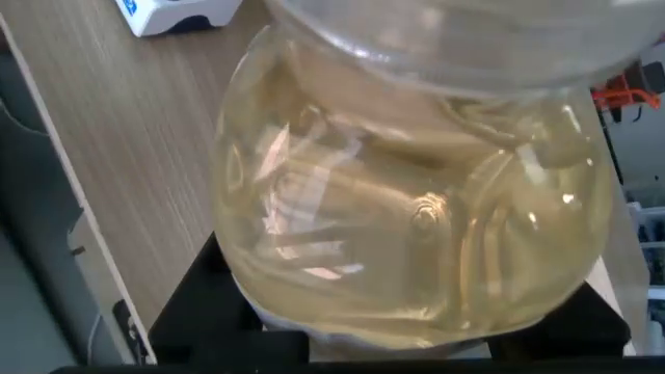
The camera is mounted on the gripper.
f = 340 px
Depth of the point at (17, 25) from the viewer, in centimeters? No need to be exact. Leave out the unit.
28
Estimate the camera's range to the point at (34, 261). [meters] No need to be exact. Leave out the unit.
0.77
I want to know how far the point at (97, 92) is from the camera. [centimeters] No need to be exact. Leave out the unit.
31
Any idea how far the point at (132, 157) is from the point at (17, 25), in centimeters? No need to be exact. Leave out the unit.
14
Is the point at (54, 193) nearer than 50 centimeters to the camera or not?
no
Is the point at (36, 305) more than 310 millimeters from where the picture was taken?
yes
